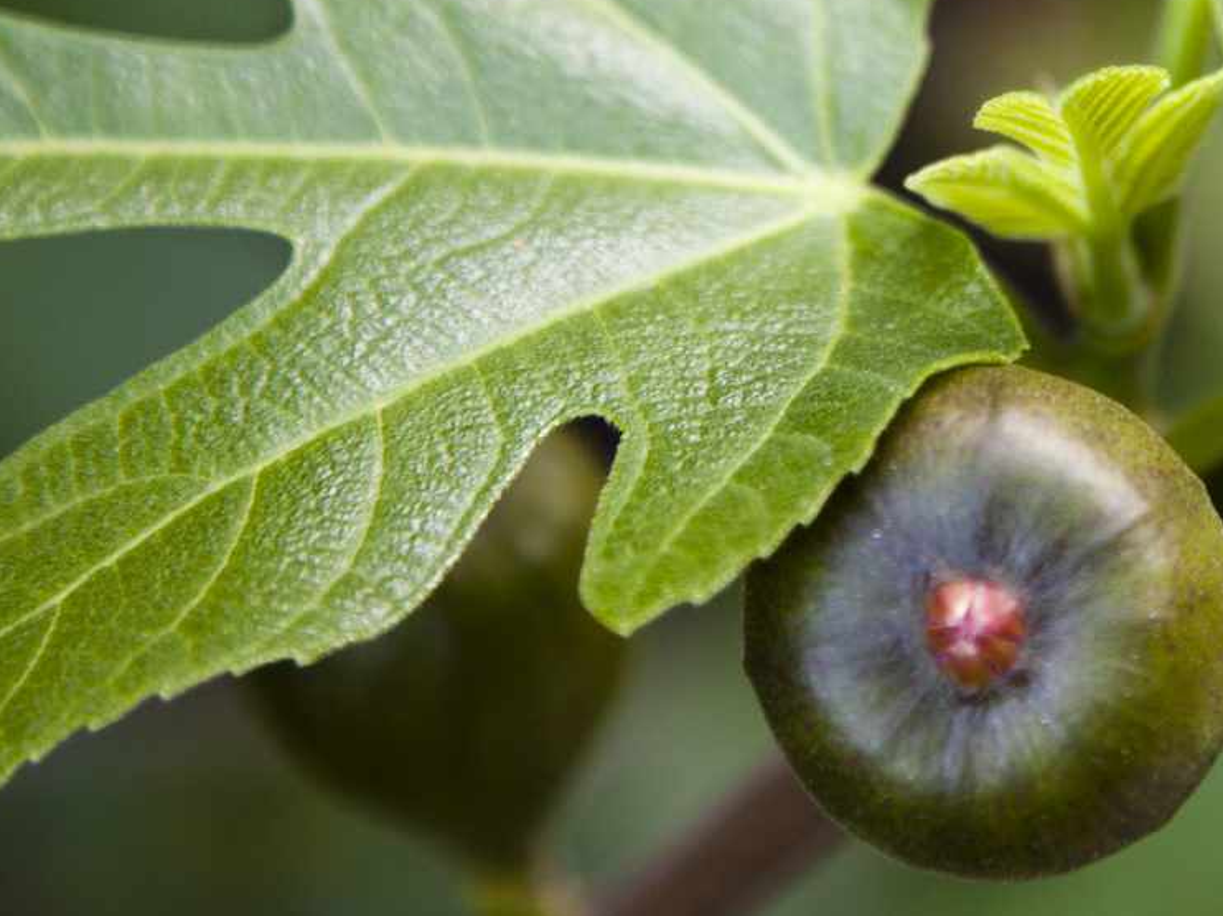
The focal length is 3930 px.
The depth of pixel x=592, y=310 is 12.6 inches.
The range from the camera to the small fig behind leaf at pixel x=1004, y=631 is 11.3 inches.
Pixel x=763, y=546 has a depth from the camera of 11.4 inches.
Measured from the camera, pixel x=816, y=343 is 12.3 inches away.
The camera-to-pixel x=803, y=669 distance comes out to 11.6 inches.
